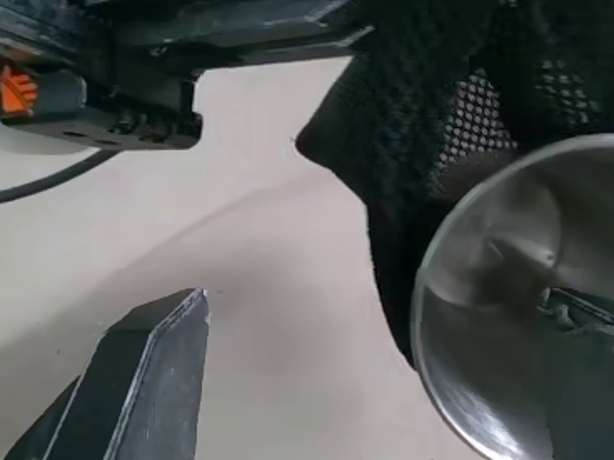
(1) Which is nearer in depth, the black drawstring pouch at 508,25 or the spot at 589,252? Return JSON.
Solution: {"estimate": "black drawstring pouch at 508,25"}
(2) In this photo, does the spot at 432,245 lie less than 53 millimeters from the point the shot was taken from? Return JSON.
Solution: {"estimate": false}
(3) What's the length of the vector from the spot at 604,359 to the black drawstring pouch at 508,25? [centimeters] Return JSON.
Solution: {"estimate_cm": 5.6}
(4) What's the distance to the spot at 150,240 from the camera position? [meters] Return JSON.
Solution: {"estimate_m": 0.320}
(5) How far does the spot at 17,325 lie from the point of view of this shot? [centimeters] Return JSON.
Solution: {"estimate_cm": 30.6}
